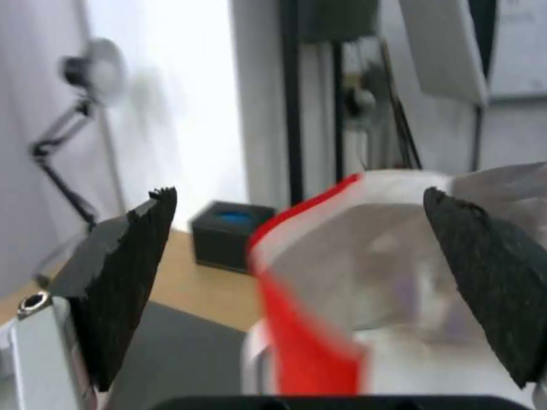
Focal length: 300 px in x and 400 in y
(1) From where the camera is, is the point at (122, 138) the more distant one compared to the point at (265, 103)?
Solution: Yes.
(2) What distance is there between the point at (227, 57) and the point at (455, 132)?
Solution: Around 256.0 cm.
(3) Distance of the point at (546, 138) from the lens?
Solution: Around 237.6 cm.
